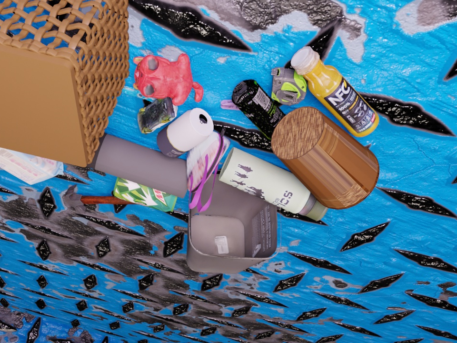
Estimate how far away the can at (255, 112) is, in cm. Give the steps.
Edges: (237, 84), (276, 125)
Actual size across the view ~ 10.0 cm
Size in pixels = sqrt((276 - 237)**2 + (125 - 84)**2) = 57 px
Focal length ~ 440 px
Distance from the camera = focal length * actual size / size in pixels = 440 * 10.0 / 57 = 77.2 cm
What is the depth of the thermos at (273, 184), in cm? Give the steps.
Edges: (223, 162), (327, 208)
Actual size across the view ~ 23.7 cm
Size in pixels = sqrt((327 - 223)**2 + (208 - 162)**2) = 114 px
Distance from the camera = focal length * actual size / size in pixels = 440 * 23.7 / 114 = 91.5 cm
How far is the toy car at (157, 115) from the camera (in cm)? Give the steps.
Edges: (139, 128), (177, 106)
Actual size across the view ~ 8.3 cm
Size in pixels = sqrt((177 - 139)**2 + (128 - 106)**2) = 44 px
Distance from the camera = focal length * actual size / size in pixels = 440 * 8.3 / 44 = 83.0 cm
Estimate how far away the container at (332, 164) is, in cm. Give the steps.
Edges: (285, 115), (366, 197)
Actual size across the view ~ 20.0 cm
Size in pixels = sqrt((366 - 285)**2 + (197 - 115)**2) = 115 px
Distance from the camera = focal length * actual size / size in pixels = 440 * 20.0 / 115 = 76.5 cm
